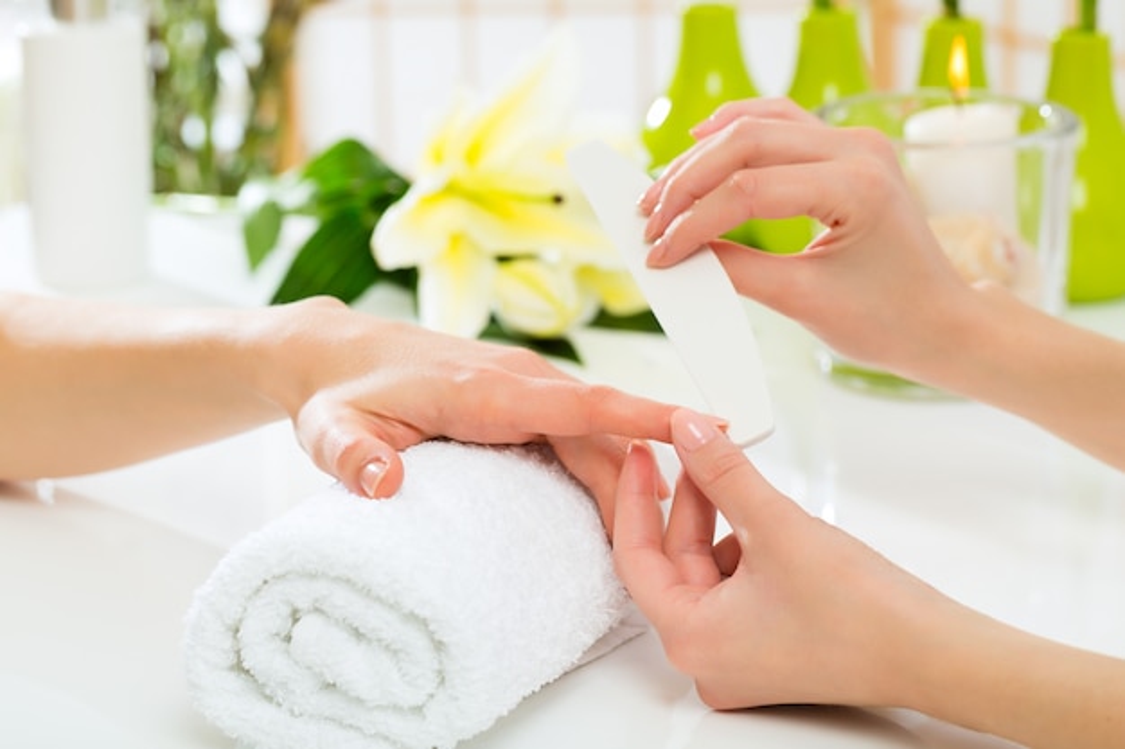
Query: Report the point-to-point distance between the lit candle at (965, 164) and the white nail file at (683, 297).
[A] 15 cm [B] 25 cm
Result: [B]
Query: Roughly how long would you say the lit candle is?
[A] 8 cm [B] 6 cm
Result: [A]
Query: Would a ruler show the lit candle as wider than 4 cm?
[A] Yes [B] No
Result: [A]
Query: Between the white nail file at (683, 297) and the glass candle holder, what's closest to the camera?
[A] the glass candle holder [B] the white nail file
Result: [B]
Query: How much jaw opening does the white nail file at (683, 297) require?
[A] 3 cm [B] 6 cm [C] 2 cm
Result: [A]
